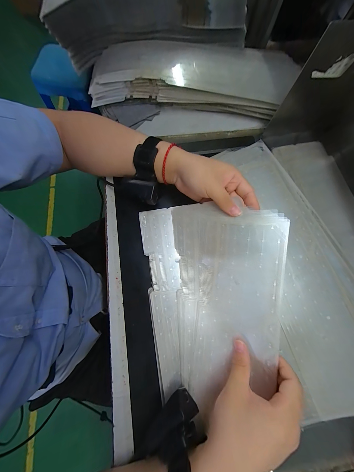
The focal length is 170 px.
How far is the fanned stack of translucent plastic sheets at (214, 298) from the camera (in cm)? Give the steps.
Opposite edges: (204, 203), (204, 419)
Physical size ~ 33.2 cm
Size in pixels = 419 - 203 = 216 px
Distance from the camera = focal length * physical size / size in pixels = 170 * 33.2 / 216 = 26.1 cm
